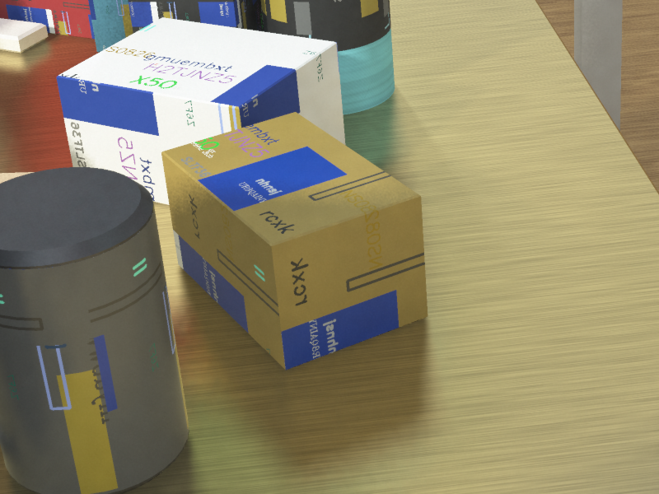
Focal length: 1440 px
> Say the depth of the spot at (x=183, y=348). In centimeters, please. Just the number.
63.9
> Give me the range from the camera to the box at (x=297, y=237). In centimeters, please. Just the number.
59.1
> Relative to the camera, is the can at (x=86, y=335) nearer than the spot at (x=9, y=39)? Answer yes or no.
yes
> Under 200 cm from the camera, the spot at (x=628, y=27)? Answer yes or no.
no
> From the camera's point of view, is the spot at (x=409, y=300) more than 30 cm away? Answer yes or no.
yes
